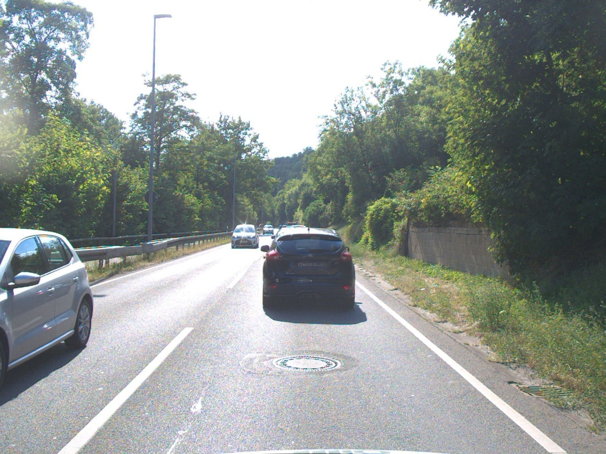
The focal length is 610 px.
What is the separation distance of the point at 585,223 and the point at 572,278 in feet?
3.13

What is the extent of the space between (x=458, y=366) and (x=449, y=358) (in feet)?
1.30

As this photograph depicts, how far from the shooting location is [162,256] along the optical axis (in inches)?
986

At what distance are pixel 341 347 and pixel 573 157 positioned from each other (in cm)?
636

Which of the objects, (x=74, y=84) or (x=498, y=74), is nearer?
(x=498, y=74)

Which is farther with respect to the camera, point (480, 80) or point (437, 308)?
point (480, 80)

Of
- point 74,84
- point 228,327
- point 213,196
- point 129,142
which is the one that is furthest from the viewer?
point 213,196

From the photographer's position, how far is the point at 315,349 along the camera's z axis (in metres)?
7.58

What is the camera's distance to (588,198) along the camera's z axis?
1121 centimetres

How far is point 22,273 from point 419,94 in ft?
159

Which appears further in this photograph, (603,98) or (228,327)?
(603,98)

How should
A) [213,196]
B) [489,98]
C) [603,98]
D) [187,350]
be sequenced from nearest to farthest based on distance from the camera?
[187,350] < [603,98] < [489,98] < [213,196]

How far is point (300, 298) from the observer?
1128cm

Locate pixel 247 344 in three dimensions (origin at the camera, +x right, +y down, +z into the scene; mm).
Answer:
(-729, 1466, 7991)

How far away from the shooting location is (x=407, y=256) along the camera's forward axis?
26.3 meters

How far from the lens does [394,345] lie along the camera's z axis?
7954 mm

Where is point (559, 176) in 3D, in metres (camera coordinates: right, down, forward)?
(4.83, -0.91, 11.45)

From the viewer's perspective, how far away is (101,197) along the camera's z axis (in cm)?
2813

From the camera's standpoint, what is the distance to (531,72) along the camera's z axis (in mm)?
11675

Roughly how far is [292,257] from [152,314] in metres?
2.62

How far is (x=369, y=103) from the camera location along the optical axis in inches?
1986

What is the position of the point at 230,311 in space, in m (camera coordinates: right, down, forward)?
(-1.29, 1.44, 10.86)

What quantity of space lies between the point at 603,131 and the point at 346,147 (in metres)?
39.0
